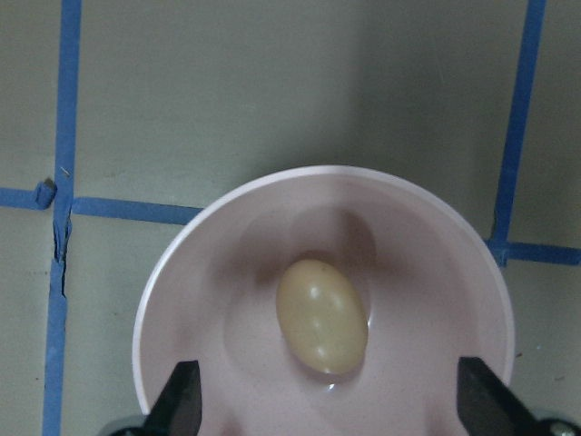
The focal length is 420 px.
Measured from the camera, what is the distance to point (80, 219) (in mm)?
224

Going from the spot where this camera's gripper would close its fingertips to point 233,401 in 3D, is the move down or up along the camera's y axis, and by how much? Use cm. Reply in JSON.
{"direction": "down", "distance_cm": 3.5}

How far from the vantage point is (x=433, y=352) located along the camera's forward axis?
205 mm

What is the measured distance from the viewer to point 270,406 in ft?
0.724

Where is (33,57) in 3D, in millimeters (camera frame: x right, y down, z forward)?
(-133, -81, 212)

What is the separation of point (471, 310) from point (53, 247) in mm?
213

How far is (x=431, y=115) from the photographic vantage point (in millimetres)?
224

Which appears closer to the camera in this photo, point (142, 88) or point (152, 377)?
point (152, 377)

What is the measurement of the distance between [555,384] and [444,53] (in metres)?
0.203

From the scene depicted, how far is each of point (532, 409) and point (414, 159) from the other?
0.167 m

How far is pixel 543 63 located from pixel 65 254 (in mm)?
275

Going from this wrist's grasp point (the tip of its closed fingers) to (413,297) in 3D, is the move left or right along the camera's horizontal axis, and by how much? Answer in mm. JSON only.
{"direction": "right", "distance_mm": 48}

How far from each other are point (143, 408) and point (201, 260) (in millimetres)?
65

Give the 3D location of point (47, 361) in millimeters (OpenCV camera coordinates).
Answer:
(-137, 81, 233)

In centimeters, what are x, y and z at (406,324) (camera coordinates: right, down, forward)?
(5.8, 5.6, 21.8)

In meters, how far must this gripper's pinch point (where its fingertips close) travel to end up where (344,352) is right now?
0.038

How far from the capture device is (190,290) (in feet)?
0.650

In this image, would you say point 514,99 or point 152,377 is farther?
point 514,99

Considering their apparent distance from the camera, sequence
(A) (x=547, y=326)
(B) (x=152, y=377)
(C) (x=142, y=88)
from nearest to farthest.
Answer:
(B) (x=152, y=377), (C) (x=142, y=88), (A) (x=547, y=326)

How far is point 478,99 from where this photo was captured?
223 millimetres

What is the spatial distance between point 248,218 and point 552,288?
0.179 m

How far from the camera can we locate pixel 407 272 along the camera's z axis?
0.210 meters

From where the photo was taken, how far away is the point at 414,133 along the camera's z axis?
8.84 inches

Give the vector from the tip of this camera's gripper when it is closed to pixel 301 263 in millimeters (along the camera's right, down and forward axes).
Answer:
(-8, -36, 45)

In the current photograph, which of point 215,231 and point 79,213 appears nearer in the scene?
point 215,231

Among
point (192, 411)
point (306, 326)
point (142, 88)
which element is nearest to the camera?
point (192, 411)

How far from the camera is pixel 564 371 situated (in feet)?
0.812
